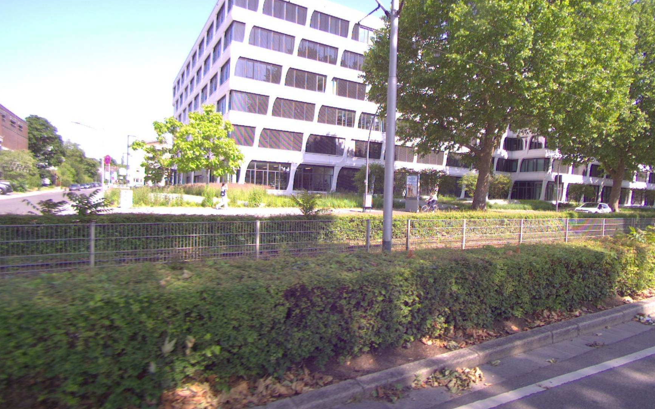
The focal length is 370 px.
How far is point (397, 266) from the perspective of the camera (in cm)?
363

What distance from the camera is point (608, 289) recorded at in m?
5.67

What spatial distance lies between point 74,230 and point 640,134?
49.9m

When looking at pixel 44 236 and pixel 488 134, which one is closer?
pixel 44 236

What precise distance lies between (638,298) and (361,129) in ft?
142

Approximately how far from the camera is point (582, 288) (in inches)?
207

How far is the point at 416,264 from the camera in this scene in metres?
3.78

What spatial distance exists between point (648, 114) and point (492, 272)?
49510 millimetres

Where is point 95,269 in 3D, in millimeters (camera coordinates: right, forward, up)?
(-3655, 5959, -988)

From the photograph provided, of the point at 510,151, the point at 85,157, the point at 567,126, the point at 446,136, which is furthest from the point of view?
the point at 510,151

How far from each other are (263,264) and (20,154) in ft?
193

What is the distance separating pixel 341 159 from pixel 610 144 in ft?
101

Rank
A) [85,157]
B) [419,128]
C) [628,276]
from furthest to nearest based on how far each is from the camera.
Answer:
[419,128] → [85,157] → [628,276]

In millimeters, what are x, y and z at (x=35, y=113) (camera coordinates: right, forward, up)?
(-61778, 80338, 18563)

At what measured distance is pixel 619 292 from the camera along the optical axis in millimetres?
5983

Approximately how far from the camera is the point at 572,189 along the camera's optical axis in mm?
54374

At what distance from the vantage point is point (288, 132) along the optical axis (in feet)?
143

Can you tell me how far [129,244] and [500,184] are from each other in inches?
1824

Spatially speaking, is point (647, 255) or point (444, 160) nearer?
point (647, 255)

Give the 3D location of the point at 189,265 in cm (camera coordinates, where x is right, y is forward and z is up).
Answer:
(-261, 712, -111)

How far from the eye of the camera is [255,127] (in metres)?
41.0

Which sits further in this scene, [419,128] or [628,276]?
[419,128]

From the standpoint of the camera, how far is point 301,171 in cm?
4446
